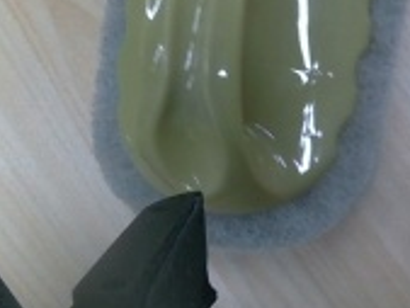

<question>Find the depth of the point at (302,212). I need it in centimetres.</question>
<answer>Around 15.7 cm</answer>
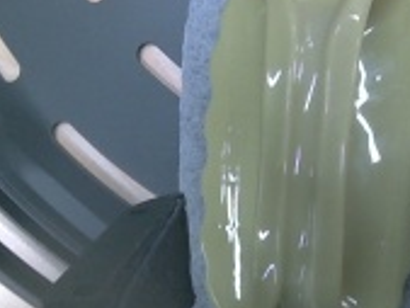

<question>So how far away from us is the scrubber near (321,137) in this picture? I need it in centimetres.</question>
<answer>Around 12.6 cm</answer>
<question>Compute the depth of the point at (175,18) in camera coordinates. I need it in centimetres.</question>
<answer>Around 18.5 cm</answer>
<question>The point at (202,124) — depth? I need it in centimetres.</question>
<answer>Around 15.0 cm</answer>
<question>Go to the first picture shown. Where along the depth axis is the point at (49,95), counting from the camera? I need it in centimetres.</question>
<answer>Around 18.4 cm</answer>
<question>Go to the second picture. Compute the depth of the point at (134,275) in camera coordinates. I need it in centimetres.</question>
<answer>Around 7.8 cm</answer>
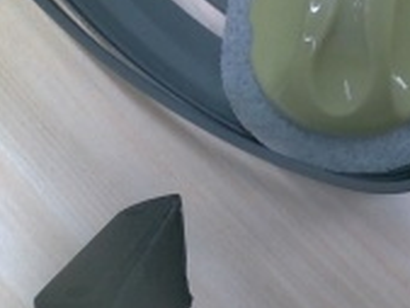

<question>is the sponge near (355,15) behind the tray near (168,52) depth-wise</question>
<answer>No</answer>
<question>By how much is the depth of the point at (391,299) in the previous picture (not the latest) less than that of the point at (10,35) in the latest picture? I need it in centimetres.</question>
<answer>7.8 cm</answer>
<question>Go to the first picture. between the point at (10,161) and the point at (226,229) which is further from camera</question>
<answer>The point at (10,161)</answer>
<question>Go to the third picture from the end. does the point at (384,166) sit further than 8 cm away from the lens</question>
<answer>Yes</answer>
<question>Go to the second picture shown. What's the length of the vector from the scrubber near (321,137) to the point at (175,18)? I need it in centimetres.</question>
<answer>Around 8.0 cm</answer>
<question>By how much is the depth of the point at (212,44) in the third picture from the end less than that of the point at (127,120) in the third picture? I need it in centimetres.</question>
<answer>6.9 cm</answer>
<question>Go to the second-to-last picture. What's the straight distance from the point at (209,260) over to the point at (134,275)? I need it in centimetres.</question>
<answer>Around 6.9 cm</answer>
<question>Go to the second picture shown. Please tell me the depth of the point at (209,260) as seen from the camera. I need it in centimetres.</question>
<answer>Around 14.4 cm</answer>
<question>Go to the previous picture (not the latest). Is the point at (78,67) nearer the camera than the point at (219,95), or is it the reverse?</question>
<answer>The point at (219,95)</answer>
